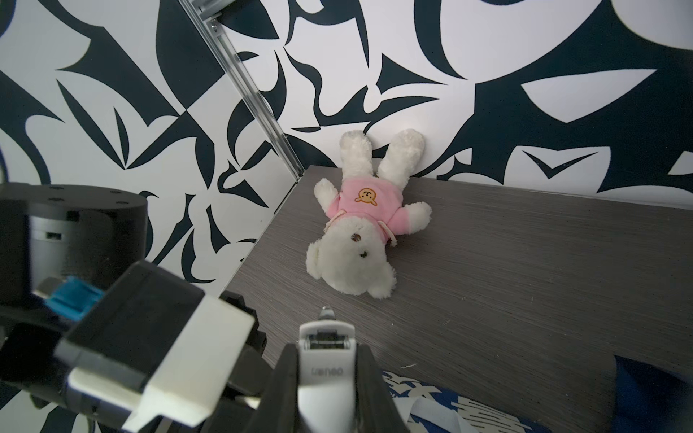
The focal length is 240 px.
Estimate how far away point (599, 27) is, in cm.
26.4
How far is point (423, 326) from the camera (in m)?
0.363
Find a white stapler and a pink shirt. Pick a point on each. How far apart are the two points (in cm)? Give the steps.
White stapler: at (327, 371), depth: about 7.6 cm
Pink shirt: at (370, 208), depth: about 42.3 cm
Gap in the image plane: about 8.9 cm
Depth gap = 42.3 - 7.6 = 34.7 cm
Straight-line distance = sqrt(gap in the image plane^2 + depth gap^2) = sqrt(8.9^2 + 34.7^2) = 35.8 cm
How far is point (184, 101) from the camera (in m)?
0.512
